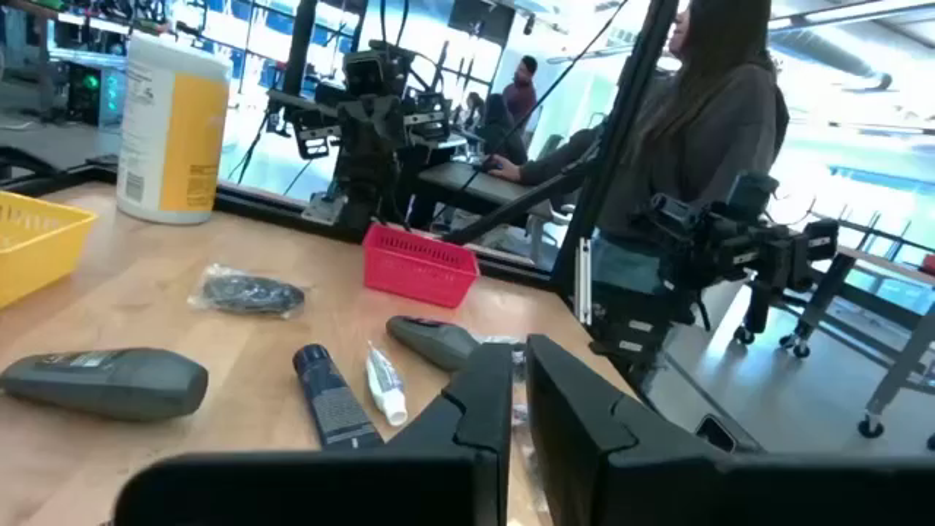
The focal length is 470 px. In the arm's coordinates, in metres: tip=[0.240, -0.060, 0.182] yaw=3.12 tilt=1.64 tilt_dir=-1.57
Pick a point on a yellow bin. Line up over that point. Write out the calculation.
Yellow bin: pixel (31, 260)
Spot straight below the gripper: below the picture
Offset right in the picture ≈ -0.321 m
Offset up in the picture ≈ 0.245 m
Picture right, in the arm's axes = (cos(yaw), sin(yaw)) = (cos(3.12), sin(3.12)) = (-1.000, 0.022)
Picture up, in the arm's axes = (-sin(yaw), cos(yaw)) = (-0.022, -1.000)
Move = offset right × picture right + offset up × picture up = -0.321 × (-1.000, 0.022) + 0.245 × (-0.022, -1.000) = (0.316, -0.252) m
New position = tip + move = (0.240, -0.060) + (0.316, -0.252) = (0.556, -0.312) m
Distance to move = √(0.316² + (-0.252)²) = 0.404 m
Lined up to begin with (within 0.02 m)? 0.404 ≥ 0.02, so no
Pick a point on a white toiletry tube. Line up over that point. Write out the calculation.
White toiletry tube: pixel (384, 382)
Spot straight below the gripper: below the picture
Offset right in the picture ≈ -0.035 m
Offset up in the picture ≈ 0.248 m
Picture right, in the arm's axes = (cos(yaw), sin(yaw)) = (cos(3.12), sin(3.12)) = (-1.000, 0.022)
Picture up, in the arm's axes = (-sin(yaw), cos(yaw)) = (-0.022, -1.000)
Move = offset right × picture right + offset up × picture up = -0.035 × (-1.000, 0.022) + 0.248 × (-0.022, -1.000) = (0.030, -0.249) m
New position = tip + move = (0.240, -0.060) + (0.030, -0.249) = (0.270, -0.309) m
Distance to move = √(0.030² + (-0.249)²) = 0.251 m
Lined up to begin with (within 0.02 m)? 0.251 ≥ 0.02, so no
